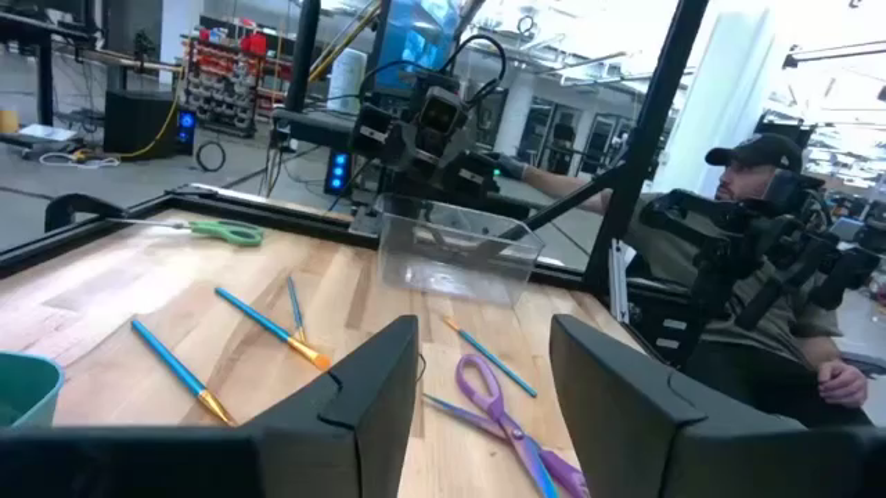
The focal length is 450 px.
fingertip plane to the purple-handled scissors	182 mm.
left or right from the gripper to the purple-handled scissors	Right.
Wrist-cam up/down from the gripper axis toward the purple-handled scissors	Down.
